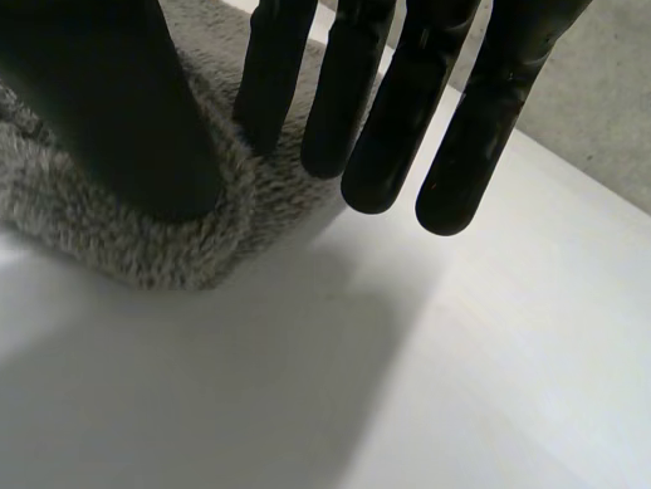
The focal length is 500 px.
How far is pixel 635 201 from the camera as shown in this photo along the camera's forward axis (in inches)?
23.89

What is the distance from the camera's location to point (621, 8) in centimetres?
55.1

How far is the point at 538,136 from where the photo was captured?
0.627 meters

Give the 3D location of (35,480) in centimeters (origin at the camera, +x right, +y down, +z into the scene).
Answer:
(-9.7, 7.9, 16.0)

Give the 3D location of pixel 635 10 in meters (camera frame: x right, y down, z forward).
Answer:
(0.335, -0.254, 0.547)

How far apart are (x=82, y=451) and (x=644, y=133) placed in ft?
2.100

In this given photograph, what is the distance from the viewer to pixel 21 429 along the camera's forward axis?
16.8cm

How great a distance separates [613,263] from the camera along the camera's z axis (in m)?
0.445

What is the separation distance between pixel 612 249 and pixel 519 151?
0.155 m

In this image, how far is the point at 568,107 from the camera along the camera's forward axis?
0.603 m

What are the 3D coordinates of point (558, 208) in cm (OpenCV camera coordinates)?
(22.1, -3.5, 48.5)

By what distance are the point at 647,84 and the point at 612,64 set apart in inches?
1.68

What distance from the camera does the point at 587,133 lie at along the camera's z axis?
60.4 centimetres

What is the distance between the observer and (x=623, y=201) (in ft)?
1.938

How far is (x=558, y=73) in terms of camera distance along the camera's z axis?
1.955 ft

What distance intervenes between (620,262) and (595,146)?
0.212 meters
